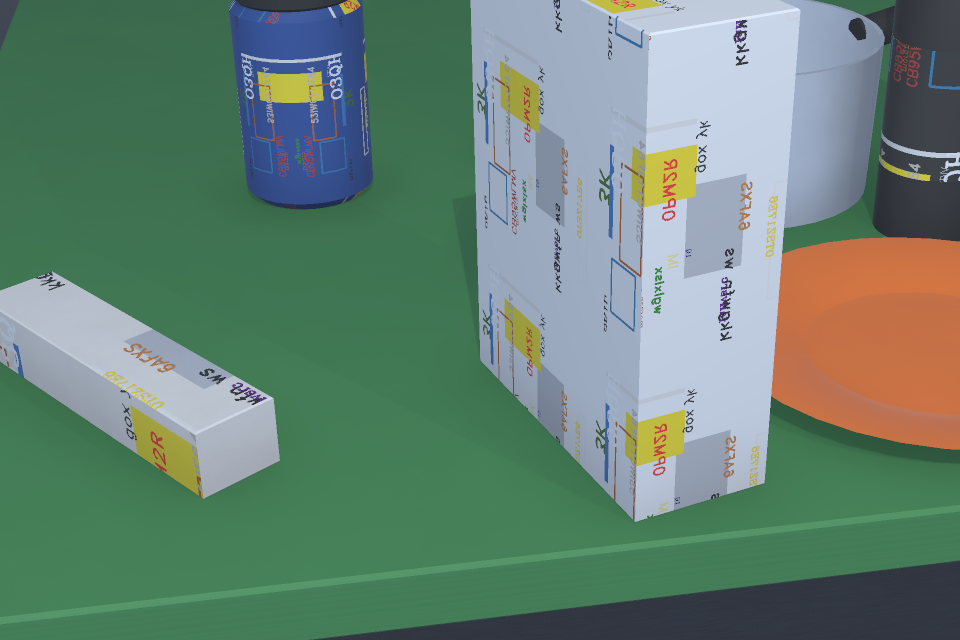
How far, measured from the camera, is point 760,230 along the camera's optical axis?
0.60 meters

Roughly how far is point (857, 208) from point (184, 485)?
18.10 inches

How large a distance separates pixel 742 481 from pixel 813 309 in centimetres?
16.9

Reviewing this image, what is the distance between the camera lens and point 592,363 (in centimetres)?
64.3

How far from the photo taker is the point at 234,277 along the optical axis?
857 millimetres

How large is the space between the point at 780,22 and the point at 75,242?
49.5 cm

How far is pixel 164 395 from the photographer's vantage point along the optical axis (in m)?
0.67

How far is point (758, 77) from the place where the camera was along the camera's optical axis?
56.8 cm

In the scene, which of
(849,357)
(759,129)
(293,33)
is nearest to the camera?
(759,129)

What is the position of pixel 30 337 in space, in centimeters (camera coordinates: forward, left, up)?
(73.6, 21.8, -0.8)

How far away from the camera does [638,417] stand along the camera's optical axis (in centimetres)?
61.4

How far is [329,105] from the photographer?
2.975 feet

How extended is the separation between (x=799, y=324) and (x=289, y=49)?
1.100 feet

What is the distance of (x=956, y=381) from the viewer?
728 mm

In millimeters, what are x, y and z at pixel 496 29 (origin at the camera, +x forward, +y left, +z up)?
(659, -7, 126)

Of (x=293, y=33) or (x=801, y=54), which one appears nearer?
(x=293, y=33)
